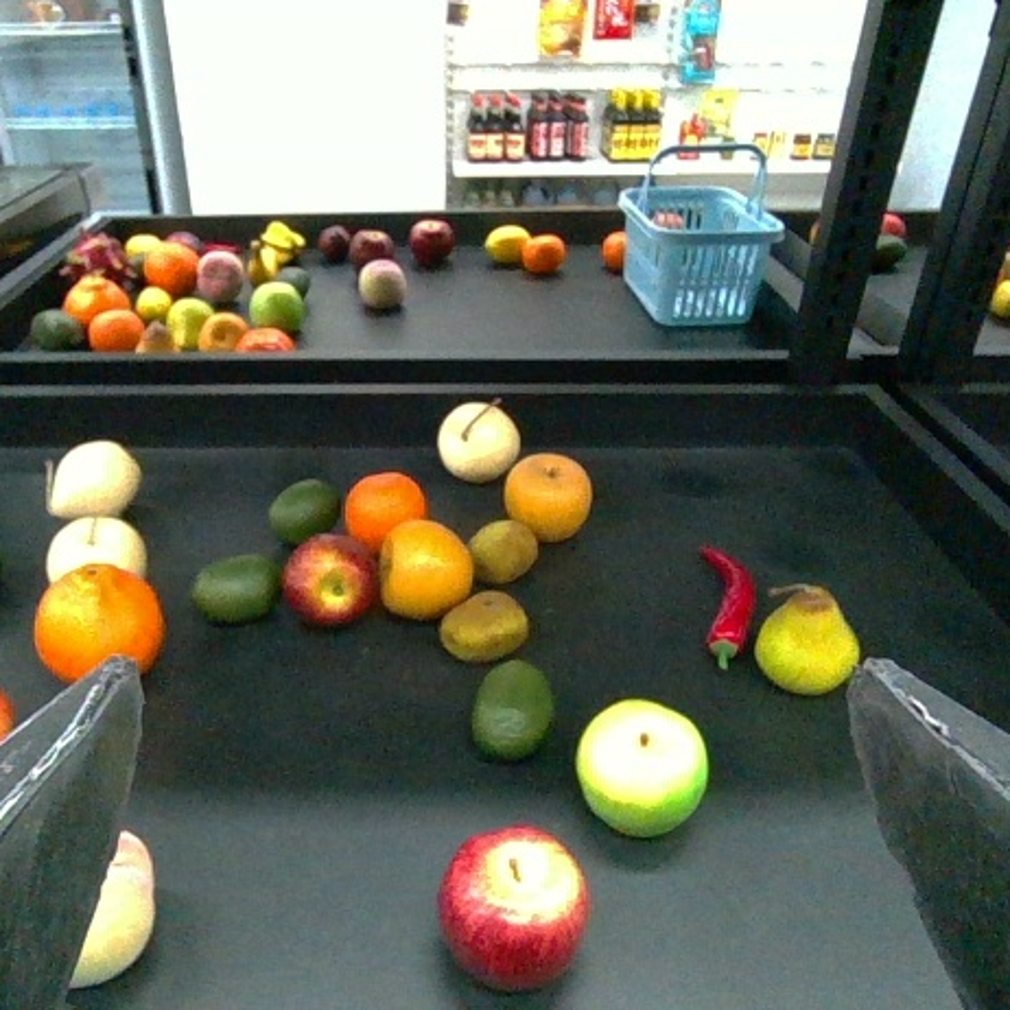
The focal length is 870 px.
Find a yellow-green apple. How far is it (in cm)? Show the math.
Position in the image: (641, 768)
Edges: (579, 737), (702, 798)
Apparent span = √((702 − 579)² + (798 − 737)²) = 137 px
True span ≈ 8.4 cm
Depth = focal length × true span / apparent span = 870 × 8.4 / 137 = 53.3 cm
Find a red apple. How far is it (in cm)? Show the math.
Position in the image: (517, 908)
Edges: (438, 909), (589, 909)
Apparent span = 589 − 438 = 151 px
True span ≈ 8.1 cm
Depth = focal length × true span / apparent span = 870 × 8.1 / 151 = 46.7 cm
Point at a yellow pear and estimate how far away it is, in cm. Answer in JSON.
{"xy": [805, 641], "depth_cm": 65.3}
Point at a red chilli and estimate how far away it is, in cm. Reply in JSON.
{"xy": [729, 600], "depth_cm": 74.8}
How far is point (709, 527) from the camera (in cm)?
87.0
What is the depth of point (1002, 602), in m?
0.749
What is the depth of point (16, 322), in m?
1.329
